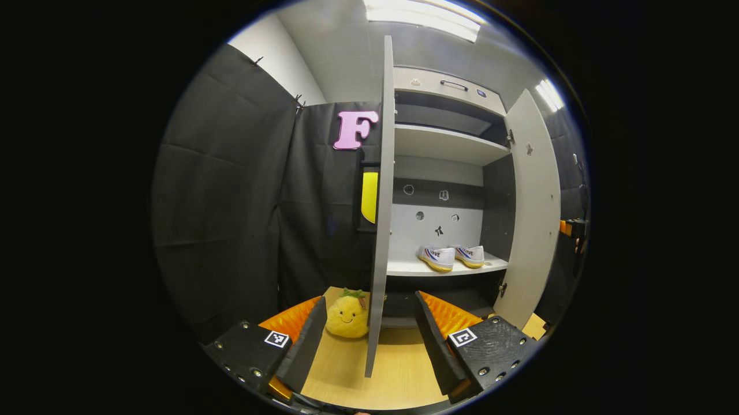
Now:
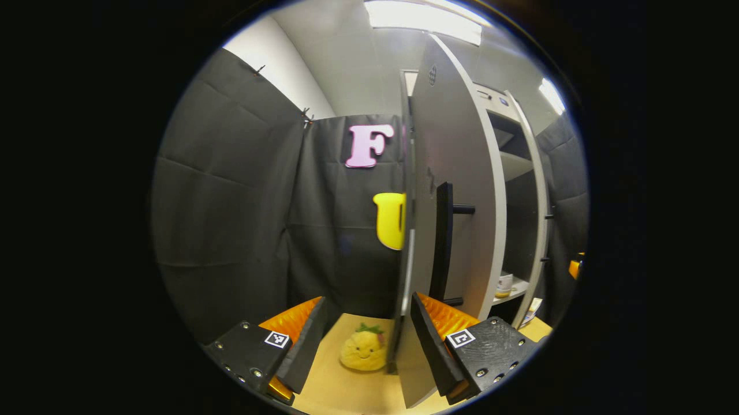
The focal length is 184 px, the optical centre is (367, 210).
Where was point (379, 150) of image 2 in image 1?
[364, 134]
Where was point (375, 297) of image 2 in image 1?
[356, 269]
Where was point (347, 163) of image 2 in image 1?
[335, 146]
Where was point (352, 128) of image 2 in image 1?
[340, 113]
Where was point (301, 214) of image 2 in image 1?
[291, 192]
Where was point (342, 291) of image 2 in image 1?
[327, 263]
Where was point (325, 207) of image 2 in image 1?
[314, 186]
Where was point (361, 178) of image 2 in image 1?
[347, 159]
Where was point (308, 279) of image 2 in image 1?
[297, 252]
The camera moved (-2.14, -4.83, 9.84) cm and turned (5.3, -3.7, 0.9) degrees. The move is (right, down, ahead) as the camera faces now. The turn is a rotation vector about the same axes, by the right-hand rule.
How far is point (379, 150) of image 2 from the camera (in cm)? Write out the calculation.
In image 1: (364, 134)
Lens distortion: too large to triangulate
Depth ≈ 111.6 cm
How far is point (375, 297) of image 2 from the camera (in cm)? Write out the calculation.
In image 1: (356, 269)
Lens distortion: too large to triangulate
Depth ≈ 96.8 cm
